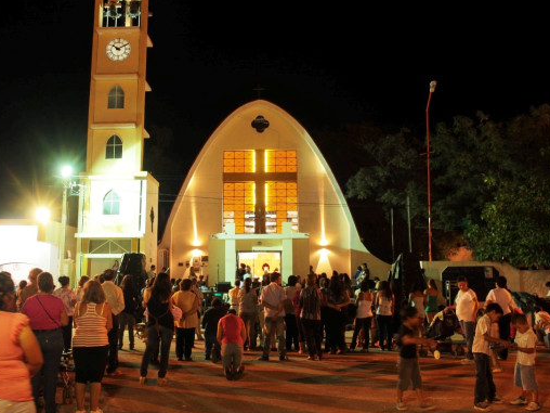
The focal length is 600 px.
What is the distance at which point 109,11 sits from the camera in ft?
86.9

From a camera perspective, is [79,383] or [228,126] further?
[228,126]

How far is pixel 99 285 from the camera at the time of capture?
6.71 metres

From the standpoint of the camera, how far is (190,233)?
2820cm

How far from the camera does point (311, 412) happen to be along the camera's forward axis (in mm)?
6945

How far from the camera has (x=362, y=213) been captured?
37008 mm

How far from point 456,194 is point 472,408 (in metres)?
20.3

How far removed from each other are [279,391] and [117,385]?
92.7 inches

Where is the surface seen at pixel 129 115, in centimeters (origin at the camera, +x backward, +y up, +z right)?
(-2566, 394, -630)

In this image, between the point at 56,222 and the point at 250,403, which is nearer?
the point at 250,403

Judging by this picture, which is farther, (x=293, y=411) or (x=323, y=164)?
(x=323, y=164)

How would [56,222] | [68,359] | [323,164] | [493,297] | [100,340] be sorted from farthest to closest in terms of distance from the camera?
[323,164], [56,222], [493,297], [68,359], [100,340]

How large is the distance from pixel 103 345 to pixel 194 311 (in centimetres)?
367

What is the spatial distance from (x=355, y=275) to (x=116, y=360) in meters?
17.3

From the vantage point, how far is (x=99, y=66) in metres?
25.9

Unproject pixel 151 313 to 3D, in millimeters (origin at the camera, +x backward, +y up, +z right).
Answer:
(-8589, -1544, -1788)

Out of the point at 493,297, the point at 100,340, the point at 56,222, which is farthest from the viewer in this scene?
the point at 56,222

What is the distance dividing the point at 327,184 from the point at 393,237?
17.3 feet

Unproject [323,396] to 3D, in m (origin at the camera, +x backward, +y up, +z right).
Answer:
(-7.85, -2.48, 0.63)

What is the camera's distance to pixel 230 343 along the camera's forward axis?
9.06m

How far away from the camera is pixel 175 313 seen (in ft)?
33.8

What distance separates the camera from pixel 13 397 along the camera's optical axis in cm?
353

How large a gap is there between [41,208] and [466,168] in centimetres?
1765
